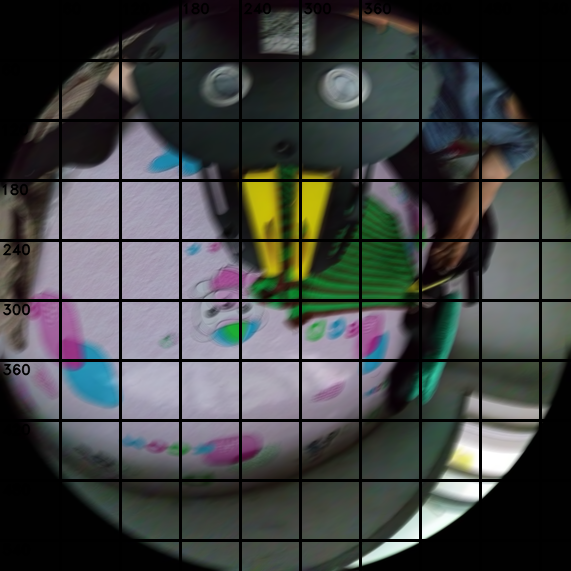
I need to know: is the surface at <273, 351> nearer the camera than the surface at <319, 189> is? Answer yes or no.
no
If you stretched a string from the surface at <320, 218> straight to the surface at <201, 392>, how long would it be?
255 mm
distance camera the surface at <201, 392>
186 mm
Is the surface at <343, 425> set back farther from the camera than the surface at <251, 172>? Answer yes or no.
yes
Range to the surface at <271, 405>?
242 mm
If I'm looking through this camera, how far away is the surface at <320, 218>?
74 mm
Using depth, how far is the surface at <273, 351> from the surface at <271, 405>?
110 mm
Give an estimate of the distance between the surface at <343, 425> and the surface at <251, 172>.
585 mm
